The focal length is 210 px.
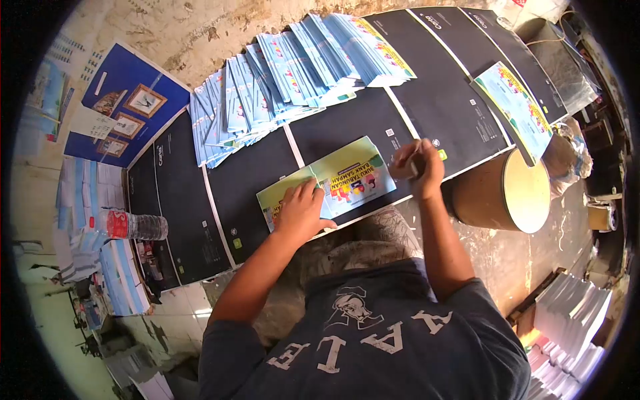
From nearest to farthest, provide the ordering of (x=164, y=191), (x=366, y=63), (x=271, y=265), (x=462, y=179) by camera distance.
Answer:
1. (x=271, y=265)
2. (x=366, y=63)
3. (x=164, y=191)
4. (x=462, y=179)

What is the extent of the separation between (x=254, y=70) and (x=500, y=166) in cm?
95.0

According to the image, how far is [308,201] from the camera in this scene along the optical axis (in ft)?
1.290

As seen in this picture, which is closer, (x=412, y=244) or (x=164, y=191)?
(x=412, y=244)

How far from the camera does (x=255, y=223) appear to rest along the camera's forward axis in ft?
1.655

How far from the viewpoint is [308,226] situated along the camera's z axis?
0.391 m

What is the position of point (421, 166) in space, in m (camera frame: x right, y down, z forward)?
(0.149, -0.055, 0.292)

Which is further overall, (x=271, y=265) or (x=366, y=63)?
(x=366, y=63)

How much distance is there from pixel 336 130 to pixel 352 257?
313 millimetres

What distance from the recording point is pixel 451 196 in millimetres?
1026

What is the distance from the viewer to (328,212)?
457 millimetres

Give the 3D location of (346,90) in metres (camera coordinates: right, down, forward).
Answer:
(0.056, -0.291, 0.477)

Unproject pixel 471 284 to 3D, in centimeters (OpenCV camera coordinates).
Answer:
(25.0, 14.2, 26.4)

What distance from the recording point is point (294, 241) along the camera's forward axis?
37.0cm

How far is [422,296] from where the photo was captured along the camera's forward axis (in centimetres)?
30.7

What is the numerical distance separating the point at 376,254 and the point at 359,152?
0.239 metres

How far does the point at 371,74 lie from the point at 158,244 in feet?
2.922

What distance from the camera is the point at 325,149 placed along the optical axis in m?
0.483

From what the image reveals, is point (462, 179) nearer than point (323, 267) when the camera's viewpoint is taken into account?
No

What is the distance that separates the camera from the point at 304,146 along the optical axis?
492mm

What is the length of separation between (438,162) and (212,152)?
1.735ft

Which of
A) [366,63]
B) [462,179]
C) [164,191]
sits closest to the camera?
[366,63]

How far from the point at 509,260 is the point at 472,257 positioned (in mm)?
404
